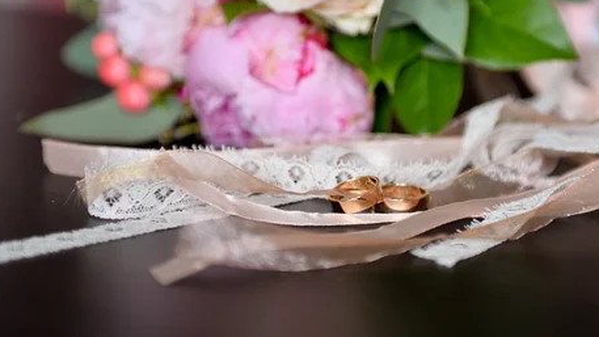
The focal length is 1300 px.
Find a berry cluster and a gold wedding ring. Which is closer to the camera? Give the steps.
Berry cluster: pixel (127, 75), depth ≈ 65.5 cm
Gold wedding ring: pixel (403, 198), depth ≈ 53.6 cm
Depths: 53.6 < 65.5
Answer: gold wedding ring
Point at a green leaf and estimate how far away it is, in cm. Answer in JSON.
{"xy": [105, 122], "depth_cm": 66.2}
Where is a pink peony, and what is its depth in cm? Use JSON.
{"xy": [273, 83], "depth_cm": 60.8}
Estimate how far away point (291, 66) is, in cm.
61.0
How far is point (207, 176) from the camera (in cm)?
53.9
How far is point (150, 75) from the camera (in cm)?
64.8
